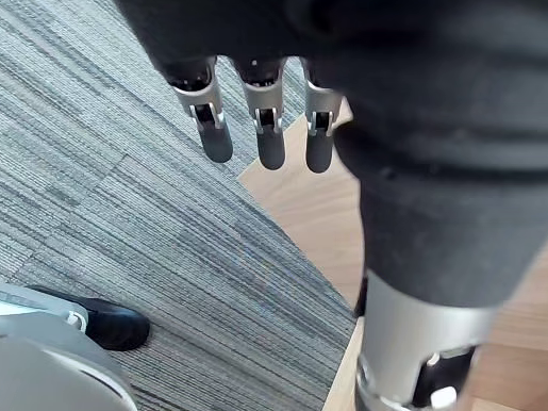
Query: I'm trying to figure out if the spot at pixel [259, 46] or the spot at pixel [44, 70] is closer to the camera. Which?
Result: Closer: the spot at pixel [259, 46]
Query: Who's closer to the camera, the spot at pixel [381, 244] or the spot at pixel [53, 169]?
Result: The spot at pixel [381, 244] is in front.
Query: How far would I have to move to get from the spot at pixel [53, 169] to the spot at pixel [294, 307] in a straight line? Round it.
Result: It comes to 48 cm.
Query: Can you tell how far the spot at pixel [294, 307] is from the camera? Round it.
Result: 66 cm or so.
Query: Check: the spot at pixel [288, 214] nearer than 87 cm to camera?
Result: yes
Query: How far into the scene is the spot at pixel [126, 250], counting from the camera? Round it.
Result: I'd estimate 57 cm.
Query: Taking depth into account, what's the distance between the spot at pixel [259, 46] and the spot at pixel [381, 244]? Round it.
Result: Close to 4 cm.
